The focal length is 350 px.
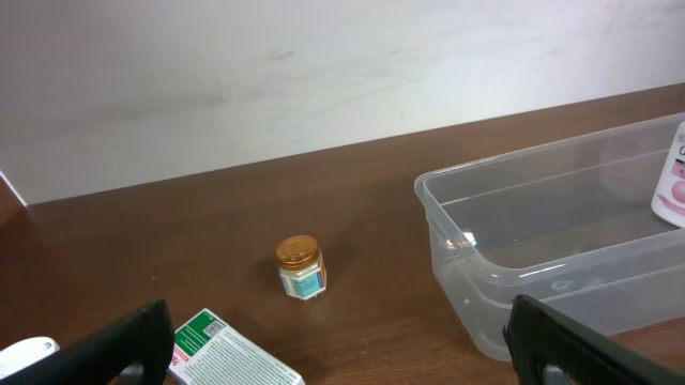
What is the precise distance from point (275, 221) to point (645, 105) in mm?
641

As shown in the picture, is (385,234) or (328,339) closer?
(328,339)

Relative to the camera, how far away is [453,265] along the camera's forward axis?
0.877 feet

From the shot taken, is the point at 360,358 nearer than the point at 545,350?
No

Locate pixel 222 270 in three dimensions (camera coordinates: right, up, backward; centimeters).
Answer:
(-13.9, -8.7, -39.4)

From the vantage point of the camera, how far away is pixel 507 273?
0.203 metres

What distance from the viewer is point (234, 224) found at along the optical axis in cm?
47.1

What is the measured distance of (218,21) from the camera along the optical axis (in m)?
0.518

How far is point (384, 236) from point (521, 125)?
361 mm

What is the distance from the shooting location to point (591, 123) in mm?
557

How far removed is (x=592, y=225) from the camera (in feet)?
1.174

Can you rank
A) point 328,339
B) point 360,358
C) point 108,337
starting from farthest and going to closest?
point 328,339
point 360,358
point 108,337

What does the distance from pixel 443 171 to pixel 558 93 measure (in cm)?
46.9

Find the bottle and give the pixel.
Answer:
[670, 175]

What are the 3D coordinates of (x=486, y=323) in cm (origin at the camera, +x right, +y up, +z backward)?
(9.6, -8.8, -23.4)

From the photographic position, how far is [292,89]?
22.75 inches

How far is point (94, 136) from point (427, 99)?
1.891 ft

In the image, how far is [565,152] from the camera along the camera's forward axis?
31.3cm
